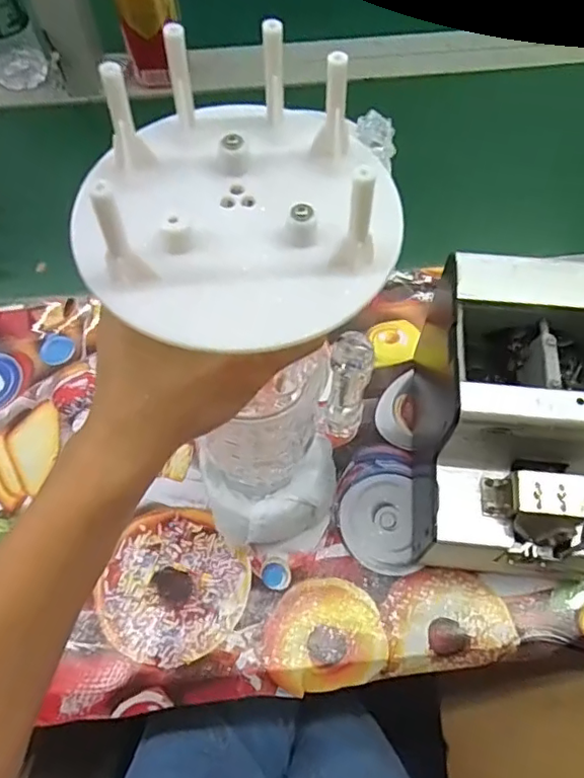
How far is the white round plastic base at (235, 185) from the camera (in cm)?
17.7
